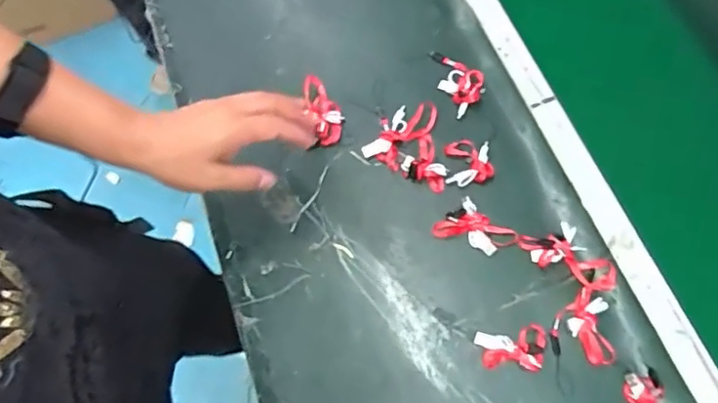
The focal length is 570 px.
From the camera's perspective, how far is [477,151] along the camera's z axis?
0.69 m

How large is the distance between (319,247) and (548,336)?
0.896ft

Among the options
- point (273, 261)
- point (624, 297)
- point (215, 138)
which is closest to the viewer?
point (215, 138)

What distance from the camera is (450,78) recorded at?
726 mm

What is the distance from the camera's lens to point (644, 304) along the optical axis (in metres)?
0.61

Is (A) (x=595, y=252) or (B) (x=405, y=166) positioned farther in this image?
(B) (x=405, y=166)

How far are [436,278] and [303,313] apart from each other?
0.15 metres

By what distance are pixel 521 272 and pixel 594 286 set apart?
8.1 centimetres

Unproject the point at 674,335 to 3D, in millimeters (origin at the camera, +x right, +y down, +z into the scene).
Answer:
(338, 145, 586)

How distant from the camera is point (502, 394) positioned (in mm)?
603

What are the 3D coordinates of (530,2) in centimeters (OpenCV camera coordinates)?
(37.6, -43.6, 118.3)

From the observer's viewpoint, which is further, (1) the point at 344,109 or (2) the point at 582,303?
(1) the point at 344,109

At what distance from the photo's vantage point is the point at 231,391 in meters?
1.21

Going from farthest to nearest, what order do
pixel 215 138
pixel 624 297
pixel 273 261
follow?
pixel 273 261
pixel 624 297
pixel 215 138

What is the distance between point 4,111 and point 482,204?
471 millimetres

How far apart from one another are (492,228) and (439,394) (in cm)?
18.4

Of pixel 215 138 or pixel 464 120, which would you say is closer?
pixel 215 138

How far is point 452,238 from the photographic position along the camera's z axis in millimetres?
660

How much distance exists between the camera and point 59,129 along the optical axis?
50.8 cm

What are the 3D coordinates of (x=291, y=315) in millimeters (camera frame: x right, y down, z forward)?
(-68, 122, 668)

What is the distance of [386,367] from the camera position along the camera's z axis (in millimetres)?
632

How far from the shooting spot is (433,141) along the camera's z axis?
707 mm

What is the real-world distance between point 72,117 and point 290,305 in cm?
29.2
